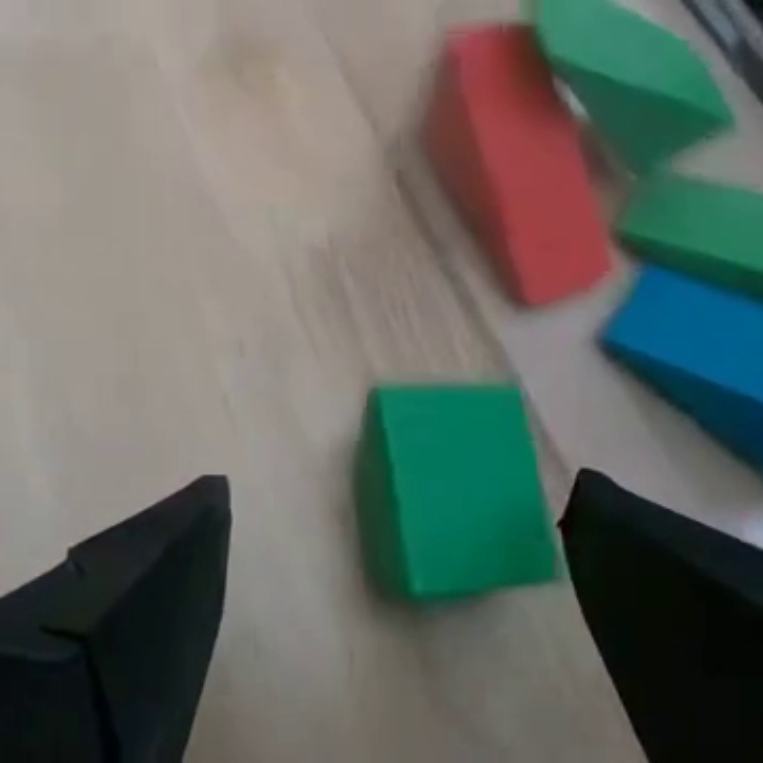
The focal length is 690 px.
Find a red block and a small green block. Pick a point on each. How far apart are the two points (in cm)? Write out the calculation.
Red block: pixel (505, 149), depth ≈ 15.9 cm
Small green block: pixel (632, 71), depth ≈ 15.7 cm
Difference across the image ≈ 3.4 cm
Depth difference = 15.9 − 15.7 = 0.2 cm
Straight-line distance = √(difference across the image² + depth difference²) = √(3.4² + 0.2²) = 3.4 cm
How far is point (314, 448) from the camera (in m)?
0.136
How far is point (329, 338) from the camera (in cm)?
14.8
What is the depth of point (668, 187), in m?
0.178
